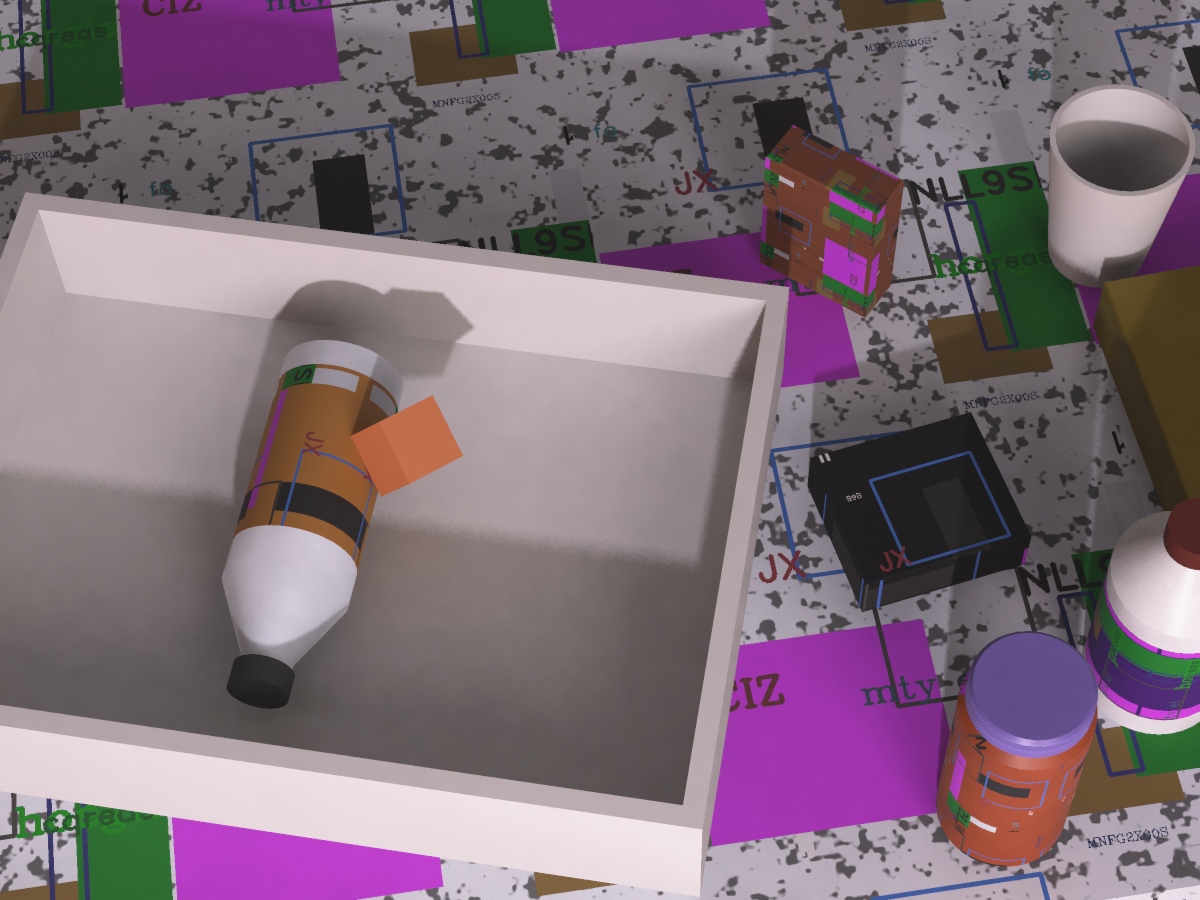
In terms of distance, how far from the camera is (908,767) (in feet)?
3.946

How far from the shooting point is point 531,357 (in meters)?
1.333

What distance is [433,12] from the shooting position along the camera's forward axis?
4.830 ft

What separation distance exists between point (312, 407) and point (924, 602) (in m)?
0.319

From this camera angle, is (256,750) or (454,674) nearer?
(256,750)

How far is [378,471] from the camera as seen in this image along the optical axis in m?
1.232

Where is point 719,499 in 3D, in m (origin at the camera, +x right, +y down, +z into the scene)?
(0.061, 0.025, 1.283)

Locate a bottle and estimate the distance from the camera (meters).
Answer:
(304,513), 1.210 meters

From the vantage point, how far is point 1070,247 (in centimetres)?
133.2

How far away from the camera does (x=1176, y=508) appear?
3.668 ft

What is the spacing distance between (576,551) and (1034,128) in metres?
0.376

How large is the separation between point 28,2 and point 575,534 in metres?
0.493

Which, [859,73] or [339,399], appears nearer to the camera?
[339,399]

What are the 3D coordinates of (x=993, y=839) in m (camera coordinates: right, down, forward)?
(0.179, 0.177, 1.145)

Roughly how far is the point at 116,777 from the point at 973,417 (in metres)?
0.460

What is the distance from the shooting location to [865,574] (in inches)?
48.33

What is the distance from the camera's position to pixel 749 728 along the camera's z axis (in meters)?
1.215

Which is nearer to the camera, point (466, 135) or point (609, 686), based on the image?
point (609, 686)

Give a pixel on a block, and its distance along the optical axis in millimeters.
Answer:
(407,446), 1216 millimeters
